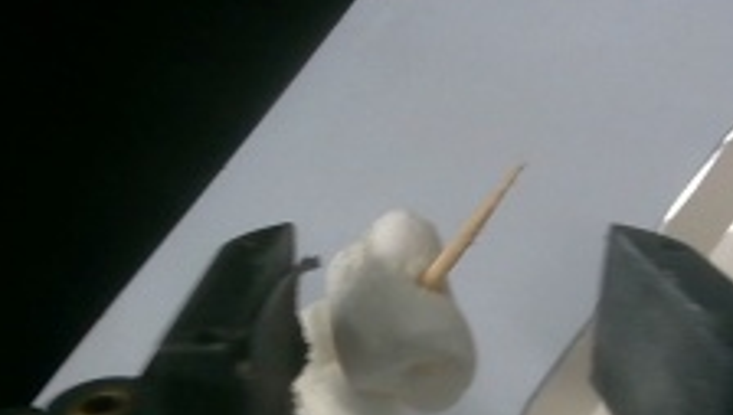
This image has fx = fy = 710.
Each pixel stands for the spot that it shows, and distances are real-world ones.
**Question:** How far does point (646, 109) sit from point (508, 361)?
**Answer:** 10.7 centimetres

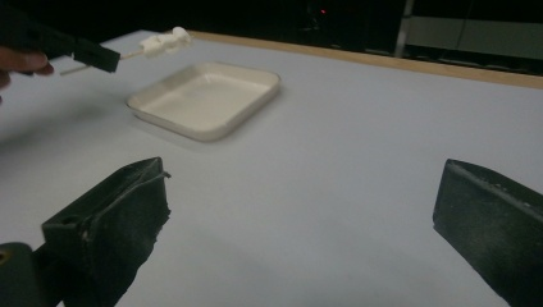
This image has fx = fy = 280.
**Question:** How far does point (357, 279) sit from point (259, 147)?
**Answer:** 14.8 centimetres

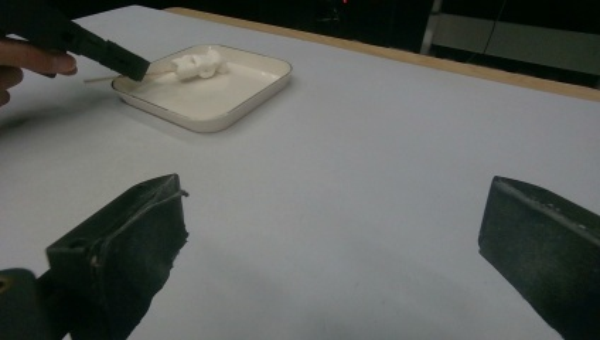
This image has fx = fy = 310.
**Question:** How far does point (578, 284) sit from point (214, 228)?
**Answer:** 17.6 centimetres

